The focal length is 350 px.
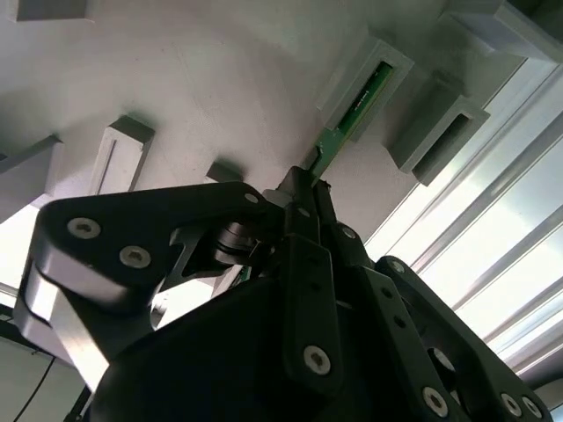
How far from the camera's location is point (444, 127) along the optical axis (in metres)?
0.131

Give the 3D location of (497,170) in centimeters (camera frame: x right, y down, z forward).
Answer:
(10.6, -1.9, 16.9)

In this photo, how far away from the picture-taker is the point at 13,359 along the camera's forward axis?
1328mm

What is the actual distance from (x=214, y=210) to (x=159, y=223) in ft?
0.062

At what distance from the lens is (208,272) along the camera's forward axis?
0.110 metres

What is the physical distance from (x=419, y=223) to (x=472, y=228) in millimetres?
29

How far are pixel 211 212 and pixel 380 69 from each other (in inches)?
3.15

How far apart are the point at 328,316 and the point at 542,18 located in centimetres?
12.3

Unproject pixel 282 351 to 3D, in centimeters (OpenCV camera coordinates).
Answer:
(0.0, 2.6, 6.4)

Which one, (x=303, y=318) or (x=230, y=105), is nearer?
(x=303, y=318)

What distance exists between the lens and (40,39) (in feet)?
0.471

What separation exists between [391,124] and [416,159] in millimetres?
24

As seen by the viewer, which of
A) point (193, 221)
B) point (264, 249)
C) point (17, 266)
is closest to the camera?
point (193, 221)

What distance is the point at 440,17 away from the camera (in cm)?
13.2

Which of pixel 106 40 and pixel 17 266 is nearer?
pixel 106 40

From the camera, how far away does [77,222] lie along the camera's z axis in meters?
0.075

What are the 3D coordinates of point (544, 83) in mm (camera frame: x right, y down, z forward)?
(113, -53, 147)

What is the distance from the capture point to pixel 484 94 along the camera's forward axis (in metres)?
0.148

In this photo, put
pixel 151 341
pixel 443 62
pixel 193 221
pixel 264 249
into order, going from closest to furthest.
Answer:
pixel 151 341 < pixel 193 221 < pixel 264 249 < pixel 443 62

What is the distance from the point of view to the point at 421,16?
0.133 metres

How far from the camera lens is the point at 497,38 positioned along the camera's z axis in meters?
0.118

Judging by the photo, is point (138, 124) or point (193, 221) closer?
point (193, 221)

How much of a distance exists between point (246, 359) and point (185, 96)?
0.396ft
